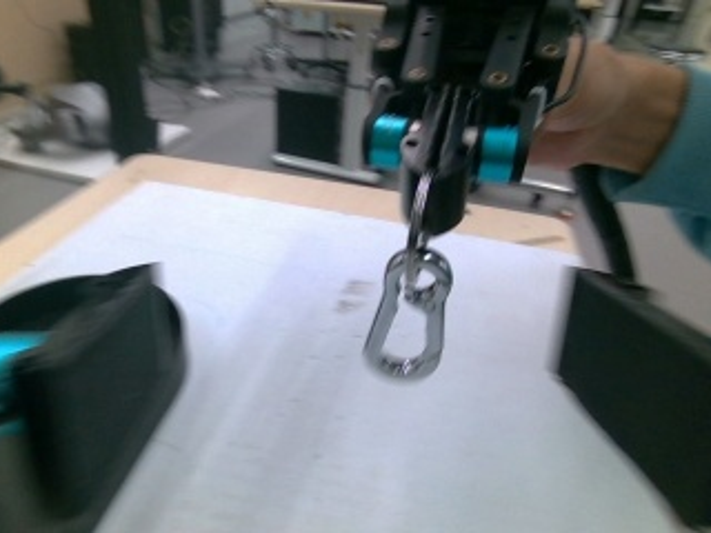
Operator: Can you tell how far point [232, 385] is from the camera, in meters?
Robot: 0.329 meters
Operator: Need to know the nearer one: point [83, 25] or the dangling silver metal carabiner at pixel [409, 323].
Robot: The dangling silver metal carabiner at pixel [409, 323]
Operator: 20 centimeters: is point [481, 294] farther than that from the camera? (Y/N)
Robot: Y
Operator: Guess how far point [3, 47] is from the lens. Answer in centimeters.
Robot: 234.1 centimeters
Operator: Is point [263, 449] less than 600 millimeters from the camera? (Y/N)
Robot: Y
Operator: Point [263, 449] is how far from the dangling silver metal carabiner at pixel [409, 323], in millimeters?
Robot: 164 millimeters
